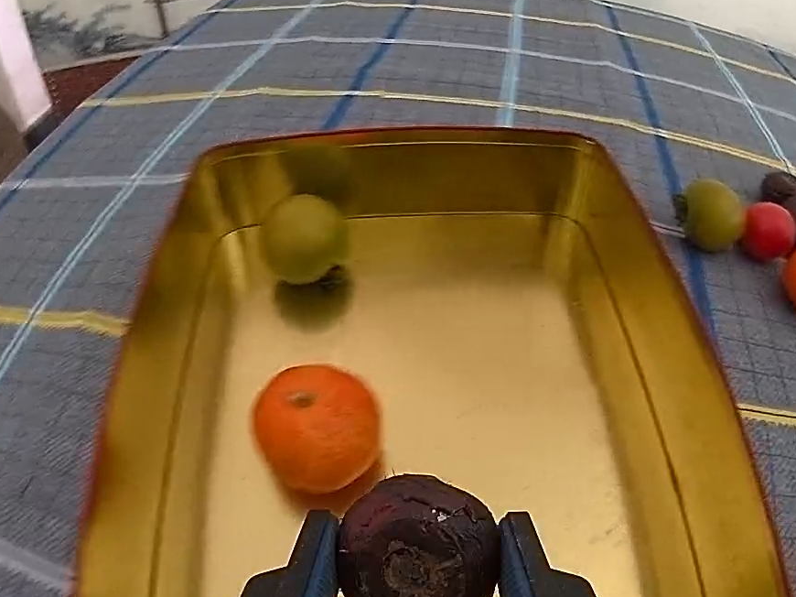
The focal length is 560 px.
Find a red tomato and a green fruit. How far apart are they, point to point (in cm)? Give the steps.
Red tomato: at (770, 232), depth ≈ 23.8 cm
Green fruit: at (303, 236), depth ≈ 21.3 cm
Gap in the image plane ≈ 22.5 cm
Depth gap = 23.8 - 21.3 = 2.5 cm
Total distance = sqrt(gap in the image plane^2 + depth gap^2) = sqrt(22.5^2 + 2.5^2) = 22.6 cm
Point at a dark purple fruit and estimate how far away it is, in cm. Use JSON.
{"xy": [780, 187], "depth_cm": 26.9}
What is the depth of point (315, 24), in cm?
43.8
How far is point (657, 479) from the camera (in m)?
0.184
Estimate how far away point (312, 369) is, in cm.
17.3
